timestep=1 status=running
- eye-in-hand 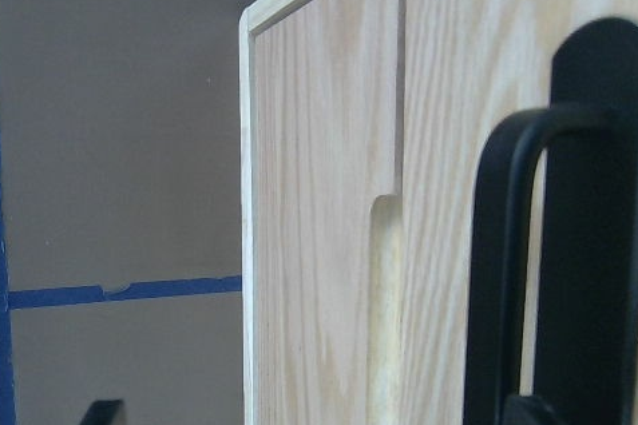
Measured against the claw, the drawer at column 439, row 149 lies right.
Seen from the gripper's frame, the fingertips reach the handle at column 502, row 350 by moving 4.3cm to the right, 2.2cm up and 0.9cm back.
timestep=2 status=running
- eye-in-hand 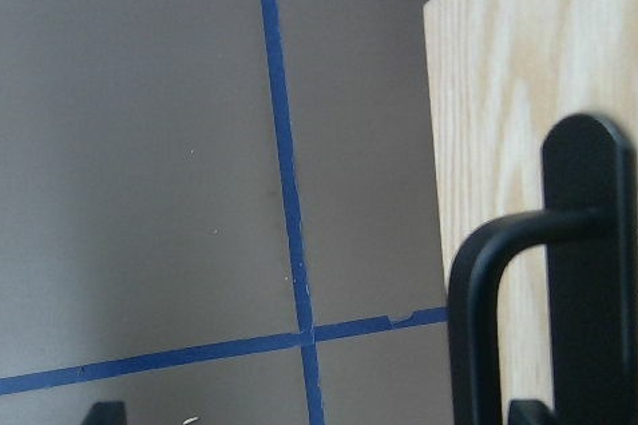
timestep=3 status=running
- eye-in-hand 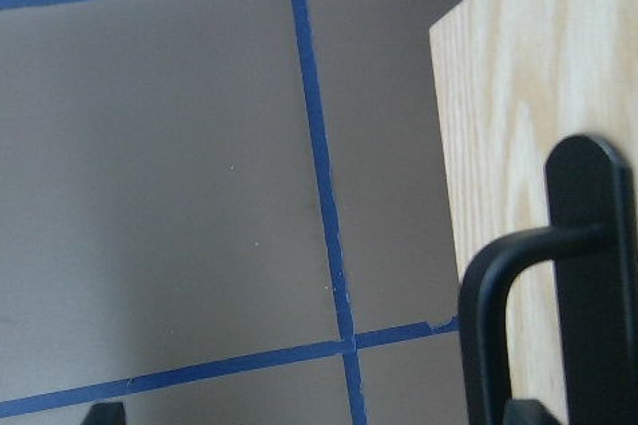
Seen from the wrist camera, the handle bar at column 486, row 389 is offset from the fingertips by 4.3cm to the right.
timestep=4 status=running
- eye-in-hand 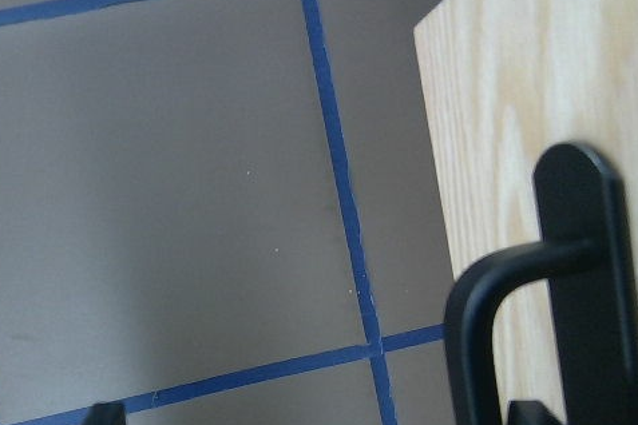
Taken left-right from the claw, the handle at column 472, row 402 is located 3.5cm to the right.
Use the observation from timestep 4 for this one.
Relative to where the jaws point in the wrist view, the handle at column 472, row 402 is 1.2cm up.
